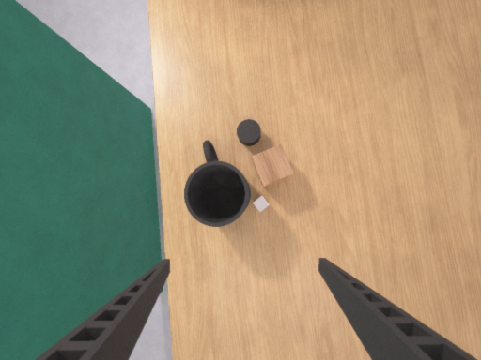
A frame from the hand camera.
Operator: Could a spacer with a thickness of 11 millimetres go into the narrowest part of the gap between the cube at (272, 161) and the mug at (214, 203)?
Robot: yes
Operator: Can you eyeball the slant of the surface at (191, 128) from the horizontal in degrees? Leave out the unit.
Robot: 0
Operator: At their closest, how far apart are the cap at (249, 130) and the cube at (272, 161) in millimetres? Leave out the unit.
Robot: 25
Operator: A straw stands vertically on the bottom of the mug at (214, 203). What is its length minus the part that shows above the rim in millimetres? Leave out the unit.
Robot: 77
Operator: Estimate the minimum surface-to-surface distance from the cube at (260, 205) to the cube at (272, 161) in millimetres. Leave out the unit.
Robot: 14
